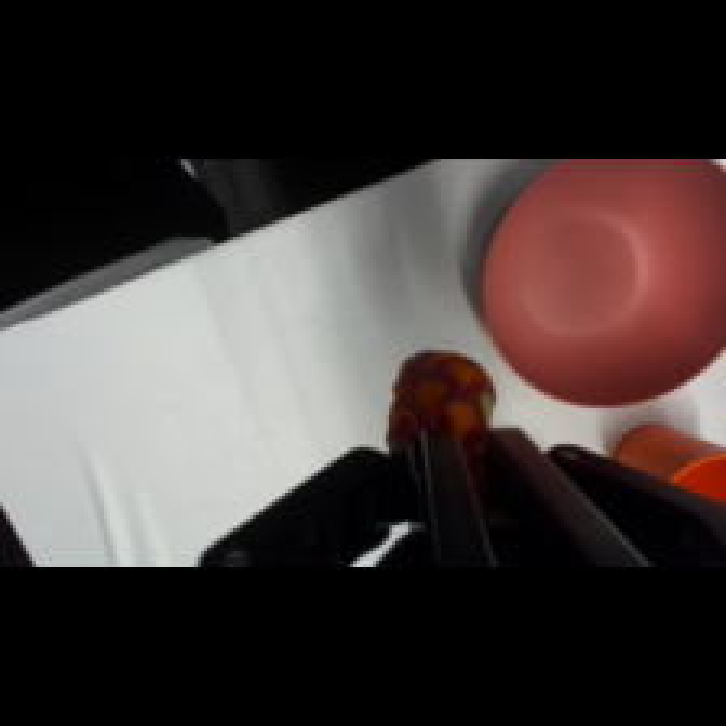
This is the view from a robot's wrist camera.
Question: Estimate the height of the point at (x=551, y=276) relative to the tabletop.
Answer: About 0.0 cm

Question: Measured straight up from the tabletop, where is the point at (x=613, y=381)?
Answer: About 4.1 cm

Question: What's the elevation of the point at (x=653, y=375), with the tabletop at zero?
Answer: About 4.7 cm

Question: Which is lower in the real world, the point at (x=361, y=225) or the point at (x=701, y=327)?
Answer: The point at (x=361, y=225)

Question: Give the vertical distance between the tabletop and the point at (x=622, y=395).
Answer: About 5.5 cm

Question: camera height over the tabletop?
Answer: About 34.0 cm

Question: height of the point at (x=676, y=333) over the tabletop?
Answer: About 3.1 cm

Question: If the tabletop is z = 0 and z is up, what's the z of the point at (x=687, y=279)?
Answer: About 2.2 cm

